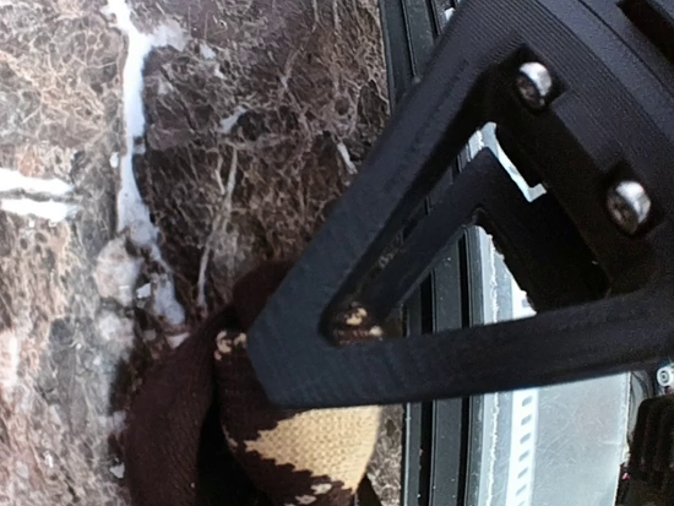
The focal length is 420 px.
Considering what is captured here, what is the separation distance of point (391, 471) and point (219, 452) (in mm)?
77

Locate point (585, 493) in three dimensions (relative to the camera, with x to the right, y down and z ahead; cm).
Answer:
(24.1, 22.4, 30.8)

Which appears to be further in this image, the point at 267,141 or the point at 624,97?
the point at 267,141

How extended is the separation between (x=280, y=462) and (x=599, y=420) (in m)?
0.406

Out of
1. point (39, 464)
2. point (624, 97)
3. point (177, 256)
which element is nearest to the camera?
point (624, 97)

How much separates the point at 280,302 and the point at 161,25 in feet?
0.281

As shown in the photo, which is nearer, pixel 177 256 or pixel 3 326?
pixel 3 326

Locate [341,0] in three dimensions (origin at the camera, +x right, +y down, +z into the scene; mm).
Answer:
(3, -103, 151)

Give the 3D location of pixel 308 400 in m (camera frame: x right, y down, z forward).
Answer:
(-0.005, 0.024, 0.067)

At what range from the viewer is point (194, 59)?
10.4cm

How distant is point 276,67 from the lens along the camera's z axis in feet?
0.404

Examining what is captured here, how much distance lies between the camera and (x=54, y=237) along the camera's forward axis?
0.247ft

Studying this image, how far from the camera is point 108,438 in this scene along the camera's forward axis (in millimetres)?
77

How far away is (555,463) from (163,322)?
28.0 centimetres

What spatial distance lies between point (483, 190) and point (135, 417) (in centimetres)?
10.1

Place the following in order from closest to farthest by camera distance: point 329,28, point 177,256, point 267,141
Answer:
1. point 177,256
2. point 267,141
3. point 329,28

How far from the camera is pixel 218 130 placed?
107mm

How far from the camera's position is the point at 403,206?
0.206 feet

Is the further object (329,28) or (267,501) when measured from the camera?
(329,28)

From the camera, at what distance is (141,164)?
91 mm

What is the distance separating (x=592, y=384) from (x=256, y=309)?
355 millimetres

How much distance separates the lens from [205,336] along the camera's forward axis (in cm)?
8.1

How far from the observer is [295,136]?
0.125 m
